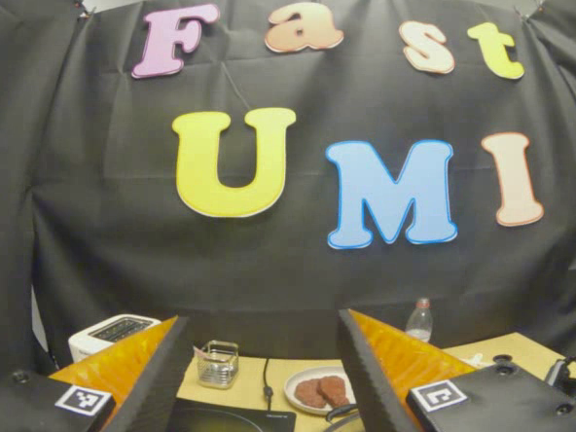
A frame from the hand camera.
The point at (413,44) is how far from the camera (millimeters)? 836 mm
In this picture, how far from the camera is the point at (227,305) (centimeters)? 80 cm
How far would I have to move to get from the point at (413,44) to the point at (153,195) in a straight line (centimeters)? 100 cm
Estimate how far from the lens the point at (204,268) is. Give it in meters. 0.80 m
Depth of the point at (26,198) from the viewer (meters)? 0.76 m
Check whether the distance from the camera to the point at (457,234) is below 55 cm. no
